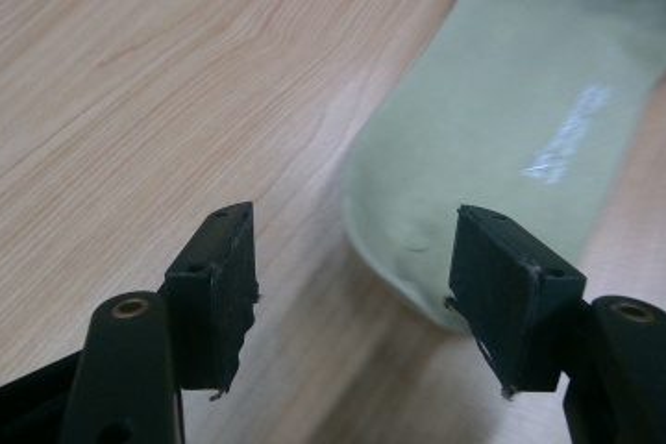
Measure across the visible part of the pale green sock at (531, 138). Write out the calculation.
Physical size ≈ 7.8 cm
Endpoints: (412, 70), (611, 184)
Size in the image = sqrt((611 - 412)^2 + (184 - 70)^2) = 229 px
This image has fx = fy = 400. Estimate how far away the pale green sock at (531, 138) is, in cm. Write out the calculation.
Depth = focal length * physical size / size in the image = 400 * 7.8 / 229 = 13.6 cm
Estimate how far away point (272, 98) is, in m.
0.155
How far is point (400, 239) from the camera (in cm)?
12.7
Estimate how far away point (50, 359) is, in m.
0.124
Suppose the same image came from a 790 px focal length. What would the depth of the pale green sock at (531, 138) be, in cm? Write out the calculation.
Depth = focal length * physical size / size in the image = 790 * 7.8 / 229 = 26.9 cm
